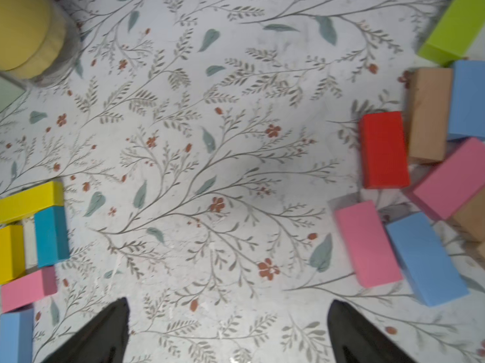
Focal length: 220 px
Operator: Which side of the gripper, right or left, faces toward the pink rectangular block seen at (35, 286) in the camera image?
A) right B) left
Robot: B
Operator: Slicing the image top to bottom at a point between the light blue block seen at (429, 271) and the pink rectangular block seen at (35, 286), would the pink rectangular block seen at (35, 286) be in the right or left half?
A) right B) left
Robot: B
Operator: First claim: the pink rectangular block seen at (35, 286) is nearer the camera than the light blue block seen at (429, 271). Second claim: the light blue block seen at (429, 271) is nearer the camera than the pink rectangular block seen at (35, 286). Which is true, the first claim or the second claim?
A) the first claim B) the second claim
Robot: B
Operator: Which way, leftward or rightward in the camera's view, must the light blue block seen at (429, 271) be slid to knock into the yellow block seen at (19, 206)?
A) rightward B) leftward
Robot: B
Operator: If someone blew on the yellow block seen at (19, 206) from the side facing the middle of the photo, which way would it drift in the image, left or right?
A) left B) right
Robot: A
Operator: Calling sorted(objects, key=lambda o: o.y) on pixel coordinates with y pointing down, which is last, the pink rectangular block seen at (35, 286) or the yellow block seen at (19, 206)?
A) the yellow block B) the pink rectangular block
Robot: B
